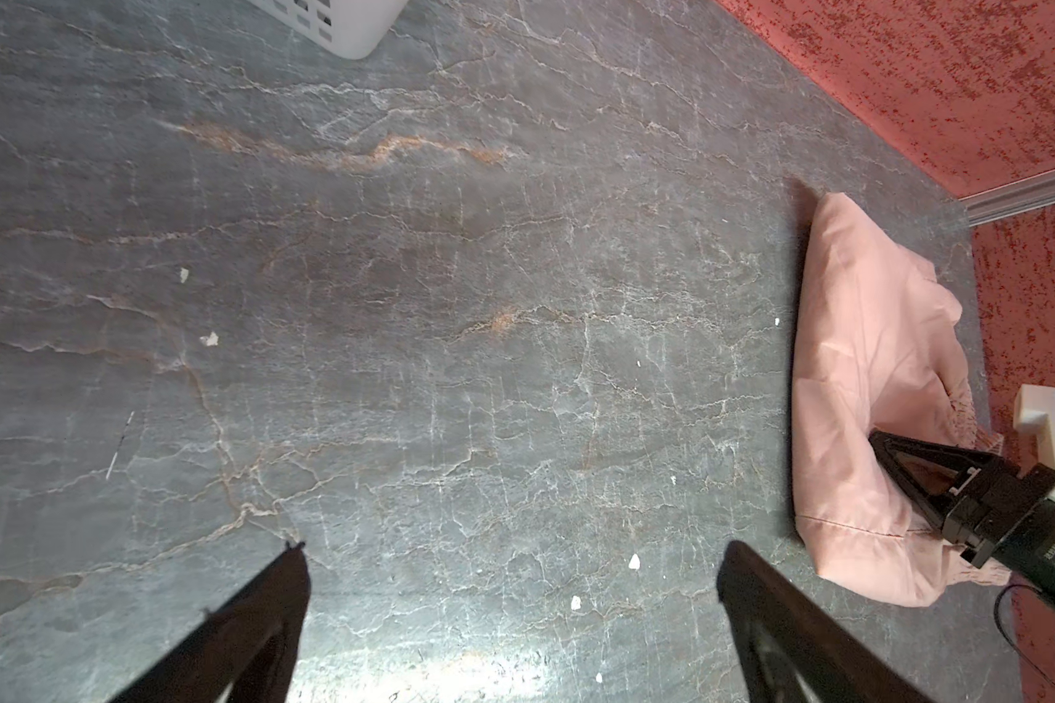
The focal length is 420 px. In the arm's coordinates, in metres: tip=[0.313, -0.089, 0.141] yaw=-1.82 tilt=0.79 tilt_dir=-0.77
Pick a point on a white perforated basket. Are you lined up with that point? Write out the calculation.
White perforated basket: pixel (341, 3)
Going straight down, the gripper lands at: (392, 488)
Error right in the image ≈ -0.044 m
Error up in the image ≈ 0.196 m
Image right, in the arm's axes = (cos(yaw), sin(yaw)) = (cos(-1.82), sin(-1.82)) = (-0.247, -0.969)
Image up, in the arm's axes = (-sin(yaw), cos(yaw)) = (0.969, -0.247)
Move = error right × image right + error up × image up = -0.044 × (-0.247, -0.969) + 0.196 × (0.969, -0.247) = (0.201, -0.006) m
Goal = tip + move = (0.313, -0.089) + (0.201, -0.006) = (0.514, -0.095) m
Distance to move = √(0.201² + (-0.006)²) = 0.201 m
Lined up (within 0.02 m)? 0.201 ≥ 0.02, so no
